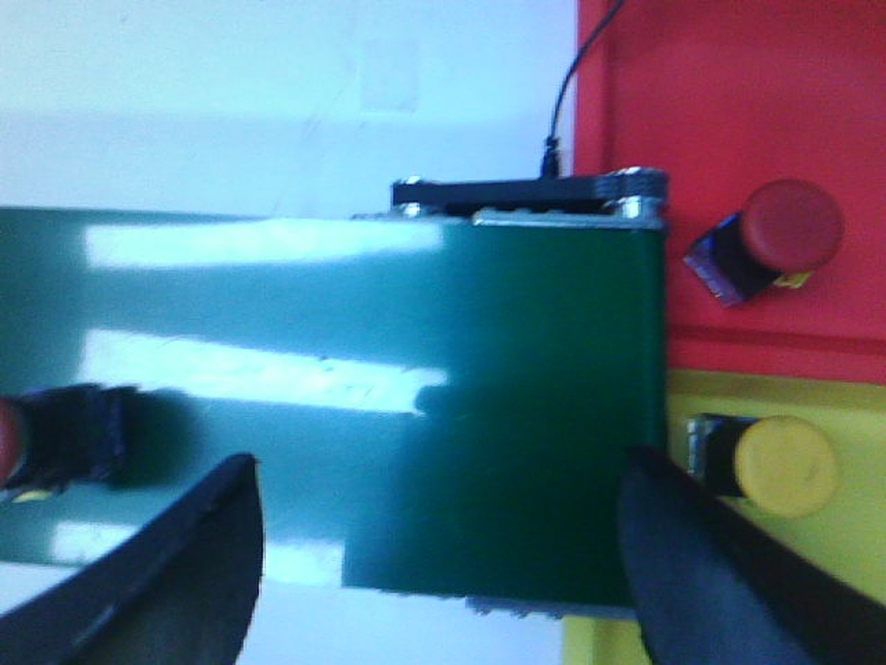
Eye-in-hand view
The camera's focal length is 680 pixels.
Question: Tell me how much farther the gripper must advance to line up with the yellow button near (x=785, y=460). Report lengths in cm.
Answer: Still 12.2 centimeters.

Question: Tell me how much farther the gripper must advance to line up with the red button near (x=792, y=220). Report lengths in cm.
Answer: Still 16.6 centimeters.

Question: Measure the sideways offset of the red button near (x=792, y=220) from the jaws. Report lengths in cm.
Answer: That's 13.3 centimeters right.

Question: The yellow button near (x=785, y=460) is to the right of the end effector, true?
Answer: Yes.

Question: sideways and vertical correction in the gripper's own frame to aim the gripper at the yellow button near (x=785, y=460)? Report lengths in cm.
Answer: It's 12.4 centimeters right and 6.8 centimeters down in the gripper's frame.

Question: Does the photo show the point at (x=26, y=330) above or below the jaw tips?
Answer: The point at (x=26, y=330) appears above the jaw tips in the photo.

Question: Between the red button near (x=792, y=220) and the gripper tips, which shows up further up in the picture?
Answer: In the picture, the red button near (x=792, y=220) appears further up.

